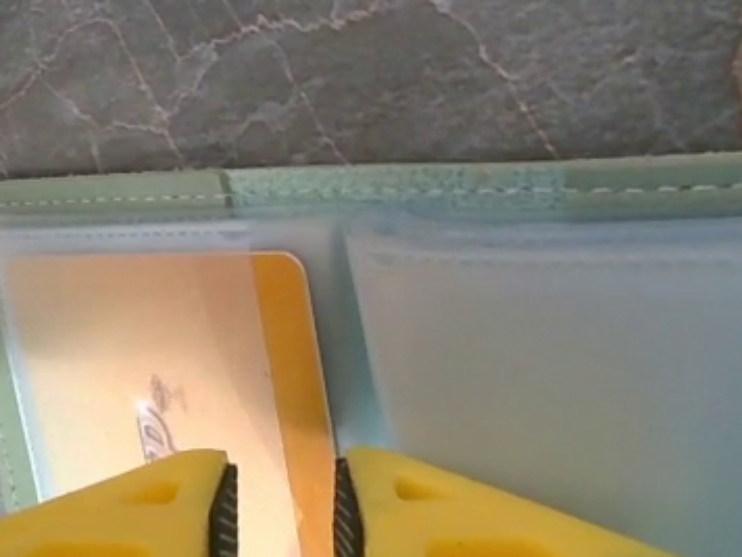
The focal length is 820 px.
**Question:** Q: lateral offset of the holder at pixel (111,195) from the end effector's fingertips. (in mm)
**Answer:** left: 26

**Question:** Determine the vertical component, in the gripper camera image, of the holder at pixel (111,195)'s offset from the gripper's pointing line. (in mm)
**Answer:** up: 17

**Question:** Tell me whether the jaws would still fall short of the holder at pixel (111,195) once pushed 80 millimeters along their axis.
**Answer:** no

